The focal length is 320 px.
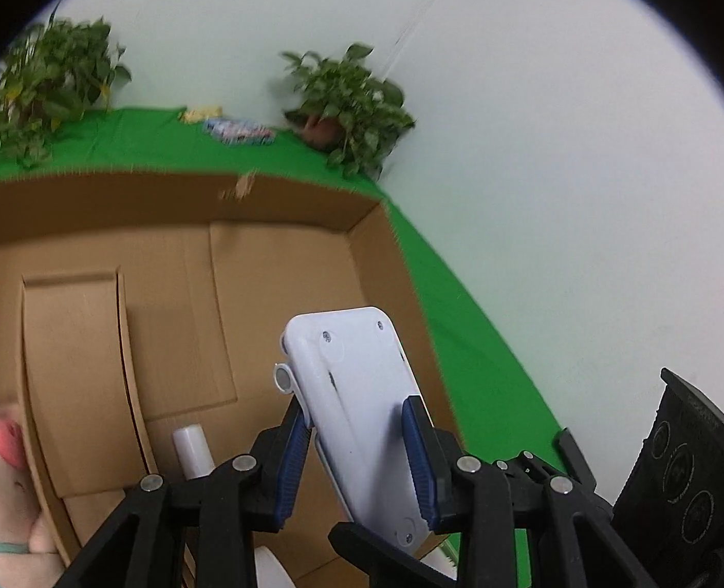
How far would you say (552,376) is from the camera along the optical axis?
1.982ft

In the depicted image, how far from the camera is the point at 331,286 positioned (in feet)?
1.112

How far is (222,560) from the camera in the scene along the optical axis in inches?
1.58

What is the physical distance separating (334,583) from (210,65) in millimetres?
1133

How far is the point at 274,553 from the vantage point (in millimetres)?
183

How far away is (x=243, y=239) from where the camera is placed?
29.1 cm

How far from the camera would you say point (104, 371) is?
0.448 feet

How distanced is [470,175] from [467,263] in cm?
23.2

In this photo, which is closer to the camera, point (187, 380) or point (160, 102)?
point (187, 380)

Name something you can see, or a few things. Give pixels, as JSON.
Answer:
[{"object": "cardboard divider", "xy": [77, 376]}]

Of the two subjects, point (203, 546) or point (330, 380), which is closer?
point (203, 546)

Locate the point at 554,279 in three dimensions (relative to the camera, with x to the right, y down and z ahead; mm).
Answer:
(418, -40, 602)

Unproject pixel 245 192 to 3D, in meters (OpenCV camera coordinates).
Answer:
(-0.101, -0.091, 0.259)

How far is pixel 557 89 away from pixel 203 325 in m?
0.827

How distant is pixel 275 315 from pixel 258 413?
0.091m

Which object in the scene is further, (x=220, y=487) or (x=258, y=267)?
(x=258, y=267)

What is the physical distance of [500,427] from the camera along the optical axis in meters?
0.460

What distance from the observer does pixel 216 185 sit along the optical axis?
23.7 cm
